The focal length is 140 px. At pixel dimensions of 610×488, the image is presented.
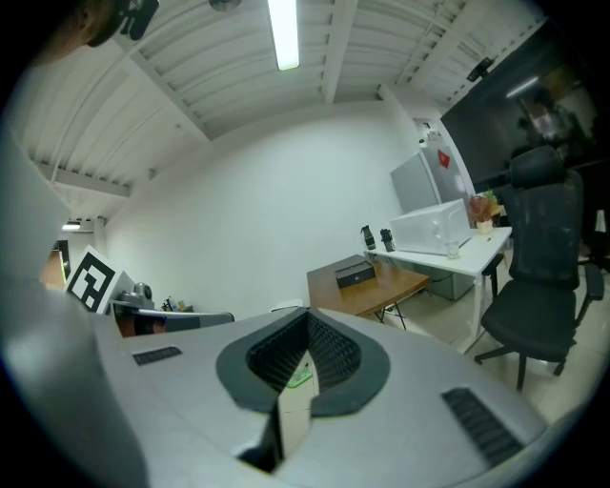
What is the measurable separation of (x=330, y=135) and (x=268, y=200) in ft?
3.554

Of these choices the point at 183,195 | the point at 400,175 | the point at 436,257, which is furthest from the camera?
the point at 183,195

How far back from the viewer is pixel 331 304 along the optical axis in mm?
700

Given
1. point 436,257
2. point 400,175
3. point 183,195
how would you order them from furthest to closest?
point 183,195, point 400,175, point 436,257

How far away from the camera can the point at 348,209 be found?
1.526 m

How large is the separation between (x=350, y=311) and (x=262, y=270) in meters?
1.158

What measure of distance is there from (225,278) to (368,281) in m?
1.509

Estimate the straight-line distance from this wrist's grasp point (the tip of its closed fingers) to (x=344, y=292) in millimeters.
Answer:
758

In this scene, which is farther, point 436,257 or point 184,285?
point 184,285

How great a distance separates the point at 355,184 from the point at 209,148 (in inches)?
74.76

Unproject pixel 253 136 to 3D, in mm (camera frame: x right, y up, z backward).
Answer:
(-654, 1273, -1478)

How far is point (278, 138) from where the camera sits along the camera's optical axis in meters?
1.485

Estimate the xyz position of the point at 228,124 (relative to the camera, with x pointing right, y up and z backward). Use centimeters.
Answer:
(-104.4, 155.5, -146.9)

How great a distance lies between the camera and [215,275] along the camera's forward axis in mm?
1515

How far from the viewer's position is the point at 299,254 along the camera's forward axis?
152.8 centimetres

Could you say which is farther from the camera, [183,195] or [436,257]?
[183,195]

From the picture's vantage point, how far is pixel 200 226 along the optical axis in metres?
1.493

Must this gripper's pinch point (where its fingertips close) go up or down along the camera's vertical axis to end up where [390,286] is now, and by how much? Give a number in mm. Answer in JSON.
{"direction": "down", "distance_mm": 177}

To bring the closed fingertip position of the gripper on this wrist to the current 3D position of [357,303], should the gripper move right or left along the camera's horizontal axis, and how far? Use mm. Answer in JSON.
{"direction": "right", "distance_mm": 247}

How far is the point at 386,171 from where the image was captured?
1516 mm

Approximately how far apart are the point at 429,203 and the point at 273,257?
164.0 centimetres

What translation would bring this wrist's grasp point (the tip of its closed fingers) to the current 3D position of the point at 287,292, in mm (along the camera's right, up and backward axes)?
(-205, -518, -1429)

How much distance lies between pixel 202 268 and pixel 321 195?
5.397 ft

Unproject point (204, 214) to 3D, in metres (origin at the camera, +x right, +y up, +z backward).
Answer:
(-1.213, 0.307, -1.490)

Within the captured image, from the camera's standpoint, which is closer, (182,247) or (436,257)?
(436,257)

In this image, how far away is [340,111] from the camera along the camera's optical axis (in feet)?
4.893

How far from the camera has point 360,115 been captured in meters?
1.495
